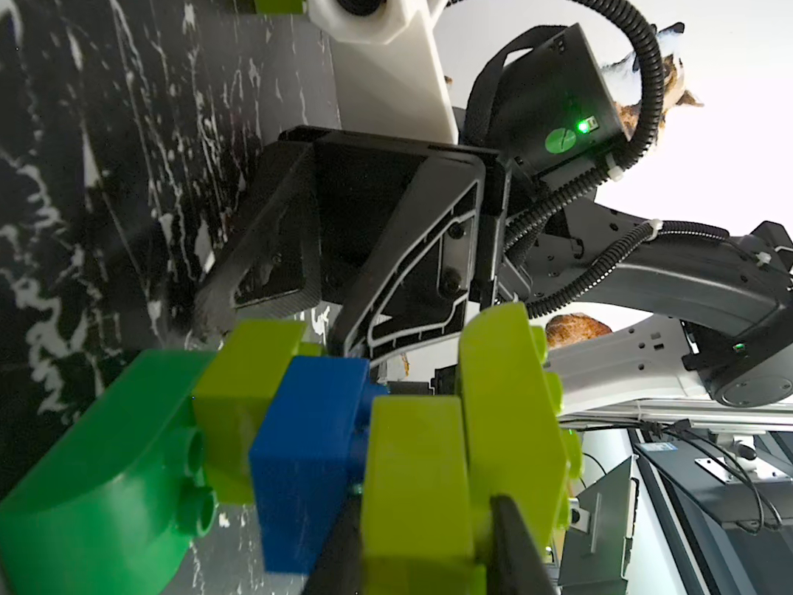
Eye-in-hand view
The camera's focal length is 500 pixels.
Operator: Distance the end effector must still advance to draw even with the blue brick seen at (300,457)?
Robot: 10 millimeters.
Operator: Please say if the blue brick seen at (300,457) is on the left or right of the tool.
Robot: Left, as far as I can tell.
